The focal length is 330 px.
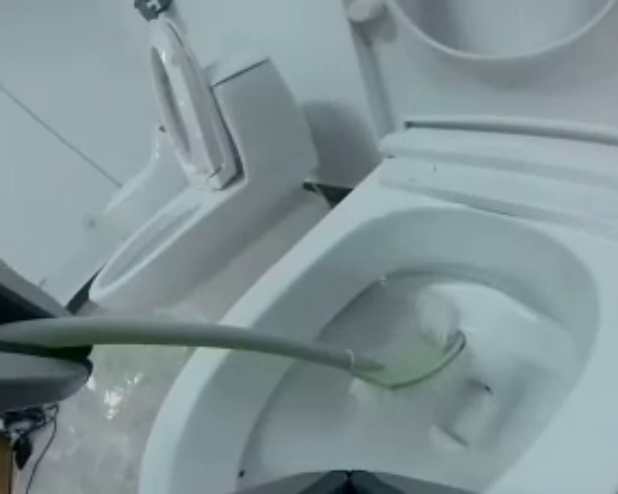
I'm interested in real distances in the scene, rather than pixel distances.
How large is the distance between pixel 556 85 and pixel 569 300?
7.04 inches

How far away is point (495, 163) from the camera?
0.280 meters

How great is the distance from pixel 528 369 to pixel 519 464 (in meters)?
0.233

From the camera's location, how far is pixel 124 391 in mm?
1117

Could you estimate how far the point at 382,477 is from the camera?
0.279ft

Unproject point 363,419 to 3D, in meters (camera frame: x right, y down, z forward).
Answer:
(0.065, 0.214, 0.367)

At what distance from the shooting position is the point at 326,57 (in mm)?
839

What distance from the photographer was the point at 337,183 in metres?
1.222

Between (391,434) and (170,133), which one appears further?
(170,133)

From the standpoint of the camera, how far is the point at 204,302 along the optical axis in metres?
0.916

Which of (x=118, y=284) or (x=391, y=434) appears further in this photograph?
(x=118, y=284)

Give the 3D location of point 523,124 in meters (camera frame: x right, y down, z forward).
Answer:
(0.193, -0.121, 0.264)

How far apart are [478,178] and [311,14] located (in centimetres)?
72.3

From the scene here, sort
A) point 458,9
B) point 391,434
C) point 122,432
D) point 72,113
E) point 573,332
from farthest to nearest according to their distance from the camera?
point 72,113
point 122,432
point 391,434
point 458,9
point 573,332

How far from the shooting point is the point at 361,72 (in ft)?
1.220

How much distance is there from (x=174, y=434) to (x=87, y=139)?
2405 mm

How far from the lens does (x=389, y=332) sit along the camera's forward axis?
40.8 centimetres

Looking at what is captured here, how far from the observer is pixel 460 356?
0.224 meters

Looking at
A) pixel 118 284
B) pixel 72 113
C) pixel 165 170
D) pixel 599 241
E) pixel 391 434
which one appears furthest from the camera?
pixel 72 113

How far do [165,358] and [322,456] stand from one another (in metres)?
0.987

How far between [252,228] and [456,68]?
68.3cm

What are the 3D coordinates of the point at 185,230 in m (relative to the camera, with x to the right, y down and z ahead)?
(-0.293, -0.043, 0.772)

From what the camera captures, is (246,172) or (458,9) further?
(246,172)
